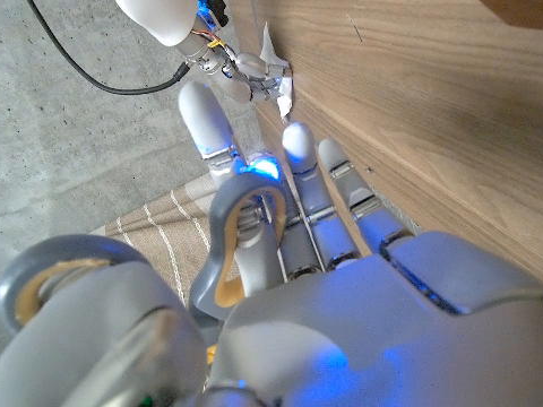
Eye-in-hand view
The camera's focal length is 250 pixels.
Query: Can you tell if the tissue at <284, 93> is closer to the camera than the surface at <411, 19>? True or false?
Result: False
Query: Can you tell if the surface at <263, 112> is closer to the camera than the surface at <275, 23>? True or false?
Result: False
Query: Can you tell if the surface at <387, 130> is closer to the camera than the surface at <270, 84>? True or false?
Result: True
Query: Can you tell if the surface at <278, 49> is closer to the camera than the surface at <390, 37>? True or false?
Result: False
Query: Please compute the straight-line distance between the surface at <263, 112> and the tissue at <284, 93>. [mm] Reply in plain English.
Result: Straight-line distance, the surface at <263, 112> to the tissue at <284, 93>: 291 mm.
